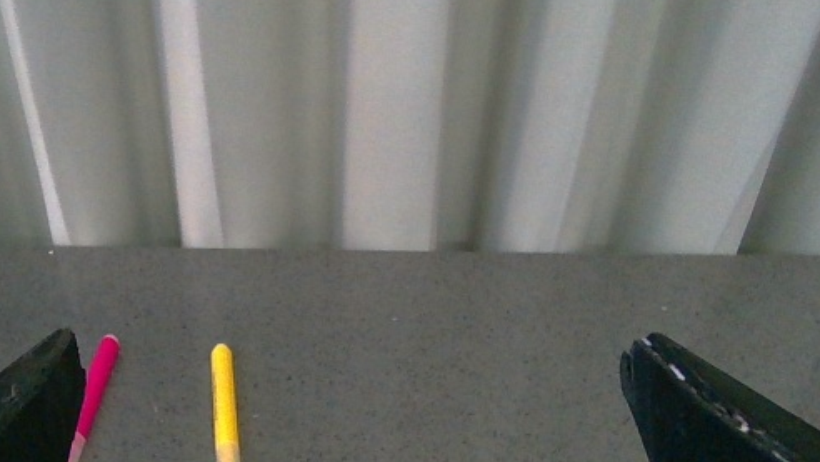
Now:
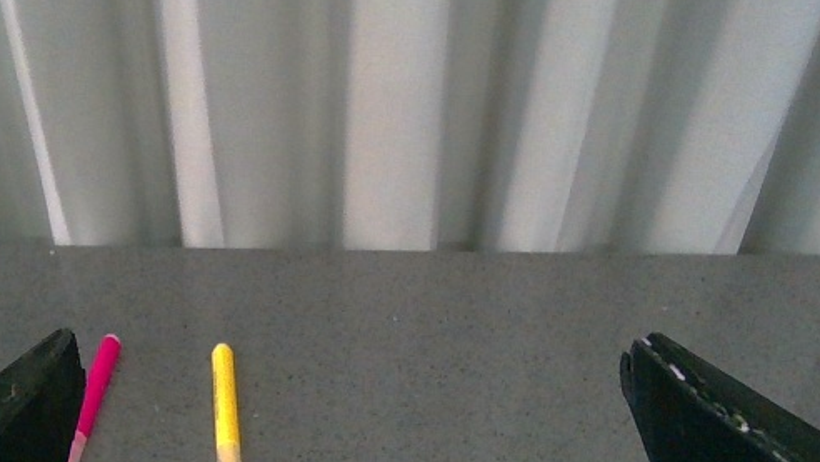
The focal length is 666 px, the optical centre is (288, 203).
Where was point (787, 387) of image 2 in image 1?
[787, 388]
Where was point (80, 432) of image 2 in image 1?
[80, 433]
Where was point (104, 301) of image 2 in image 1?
[102, 301]
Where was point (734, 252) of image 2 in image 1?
[733, 252]
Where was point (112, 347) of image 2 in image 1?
[111, 348]
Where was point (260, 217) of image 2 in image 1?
[259, 218]
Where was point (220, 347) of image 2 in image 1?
[219, 348]
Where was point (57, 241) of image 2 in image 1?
[56, 241]
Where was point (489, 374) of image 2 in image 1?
[488, 374]
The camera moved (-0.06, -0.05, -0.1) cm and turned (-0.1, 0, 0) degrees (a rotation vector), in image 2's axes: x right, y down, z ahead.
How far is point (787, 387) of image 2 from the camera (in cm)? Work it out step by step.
In image 1: (787, 388)
Lens distortion: small
Corrected for the turn = (787, 388) rotated by (0.1, 0, 0) degrees = (787, 387)
Disparity in x = 787 − 787 = 0 px, too small to triangulate
Depth by eye ≈ 48.8 cm
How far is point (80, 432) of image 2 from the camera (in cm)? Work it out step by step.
In image 1: (80, 433)
Lens distortion: small
Corrected for the turn = (80, 433) rotated by (0.1, 0, 0) degrees = (80, 432)
Disparity in x = 80 − 80 = 0 px, too small to triangulate
Depth by eye ≈ 45.1 cm
